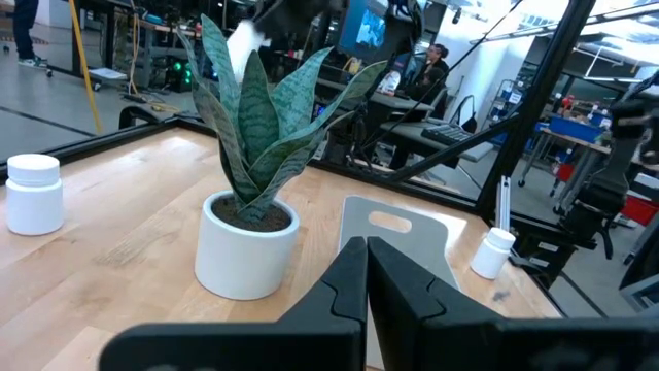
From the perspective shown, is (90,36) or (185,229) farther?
(90,36)

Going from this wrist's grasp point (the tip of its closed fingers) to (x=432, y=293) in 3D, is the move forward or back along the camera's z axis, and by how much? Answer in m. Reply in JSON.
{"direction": "back", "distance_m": 0.043}

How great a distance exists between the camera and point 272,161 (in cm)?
28.6

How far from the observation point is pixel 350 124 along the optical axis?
721 mm

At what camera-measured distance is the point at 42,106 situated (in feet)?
8.500

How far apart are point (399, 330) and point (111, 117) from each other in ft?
10.702

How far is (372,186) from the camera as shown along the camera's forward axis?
753 millimetres

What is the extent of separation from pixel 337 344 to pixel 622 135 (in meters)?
0.918

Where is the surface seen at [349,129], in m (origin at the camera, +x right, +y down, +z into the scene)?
(0.038, -0.131, 0.732)

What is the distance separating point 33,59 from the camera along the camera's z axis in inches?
134.28

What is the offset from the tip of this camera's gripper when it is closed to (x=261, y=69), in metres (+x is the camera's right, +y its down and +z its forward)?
(-0.066, -0.113, 0.151)

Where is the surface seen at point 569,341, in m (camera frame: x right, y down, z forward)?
(0.025, 0.016, 0.035)

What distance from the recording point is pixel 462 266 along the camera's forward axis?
0.517m

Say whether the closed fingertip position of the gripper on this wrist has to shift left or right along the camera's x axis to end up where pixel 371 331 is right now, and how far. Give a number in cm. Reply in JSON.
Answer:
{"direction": "right", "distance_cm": 2.7}

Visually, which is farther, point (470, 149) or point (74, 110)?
point (74, 110)

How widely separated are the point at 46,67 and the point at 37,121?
1620 millimetres

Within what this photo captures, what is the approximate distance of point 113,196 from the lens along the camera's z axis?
420 mm

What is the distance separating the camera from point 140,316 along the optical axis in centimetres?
27.2

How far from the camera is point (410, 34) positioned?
74.7 centimetres

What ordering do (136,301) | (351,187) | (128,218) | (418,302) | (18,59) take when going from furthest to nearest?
(18,59) > (351,187) > (128,218) > (136,301) > (418,302)

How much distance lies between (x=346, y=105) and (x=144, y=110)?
0.526m

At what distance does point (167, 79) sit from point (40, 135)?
6.012 ft

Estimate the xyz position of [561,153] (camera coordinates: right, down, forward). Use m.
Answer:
(3.292, -0.517, 4.739)

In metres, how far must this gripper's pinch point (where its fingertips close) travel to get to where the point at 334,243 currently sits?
0.363

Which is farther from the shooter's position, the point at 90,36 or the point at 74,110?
the point at 90,36

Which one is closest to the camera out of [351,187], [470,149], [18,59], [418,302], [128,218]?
[418,302]

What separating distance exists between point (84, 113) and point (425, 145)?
2856 mm
